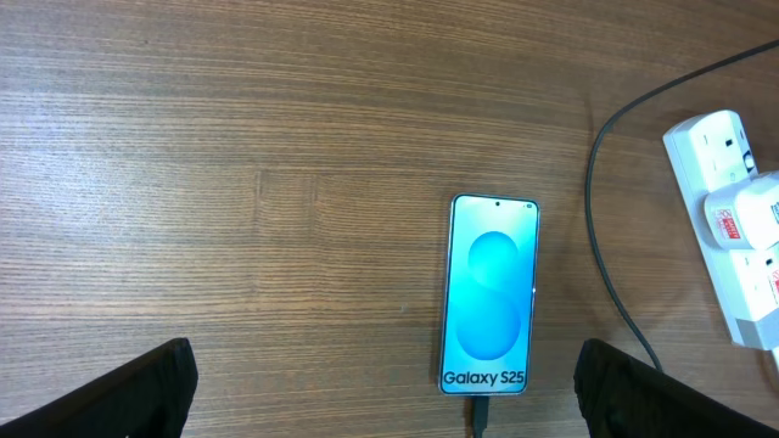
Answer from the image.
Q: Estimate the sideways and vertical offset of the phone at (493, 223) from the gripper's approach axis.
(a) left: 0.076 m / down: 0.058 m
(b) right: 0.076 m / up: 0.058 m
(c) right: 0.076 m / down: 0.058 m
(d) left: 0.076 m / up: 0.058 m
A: c
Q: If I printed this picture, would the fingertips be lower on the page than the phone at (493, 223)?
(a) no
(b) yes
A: b
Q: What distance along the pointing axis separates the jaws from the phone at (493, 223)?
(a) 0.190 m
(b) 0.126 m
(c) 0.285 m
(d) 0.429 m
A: a
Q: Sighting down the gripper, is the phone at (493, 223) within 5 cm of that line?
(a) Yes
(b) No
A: b
